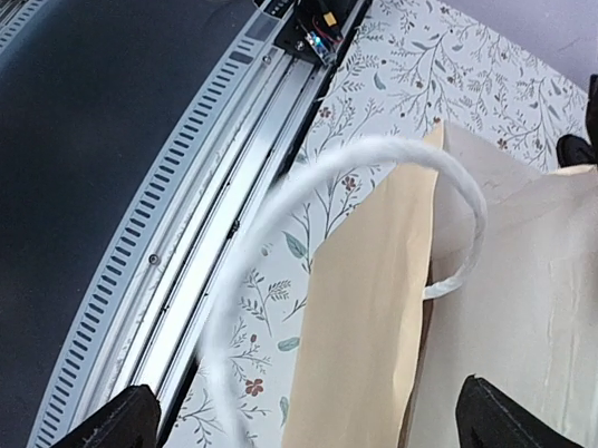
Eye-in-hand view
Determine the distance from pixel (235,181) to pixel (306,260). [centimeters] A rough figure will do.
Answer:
11 cm
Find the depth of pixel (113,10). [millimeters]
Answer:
440 mm
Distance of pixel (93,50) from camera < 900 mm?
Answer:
yes
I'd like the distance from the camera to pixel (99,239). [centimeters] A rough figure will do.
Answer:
36 cm
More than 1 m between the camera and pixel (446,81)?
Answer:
no
